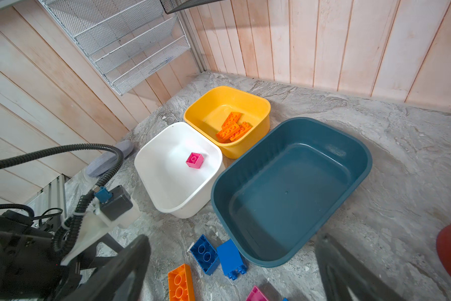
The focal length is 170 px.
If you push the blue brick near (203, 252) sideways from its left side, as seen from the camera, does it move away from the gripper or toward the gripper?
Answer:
Toward the gripper.
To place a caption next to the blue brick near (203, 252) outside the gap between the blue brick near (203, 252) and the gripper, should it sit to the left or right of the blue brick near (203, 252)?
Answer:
Left.
